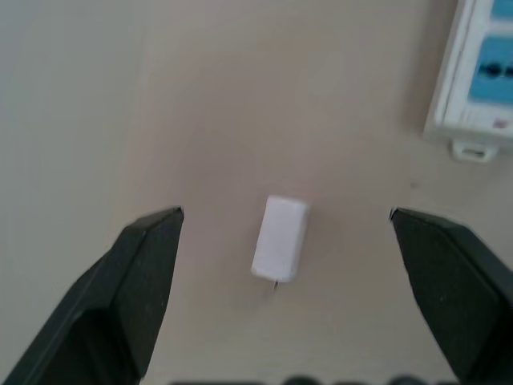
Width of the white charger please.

approx. 2.5 cm

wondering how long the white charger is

approx. 4.8 cm

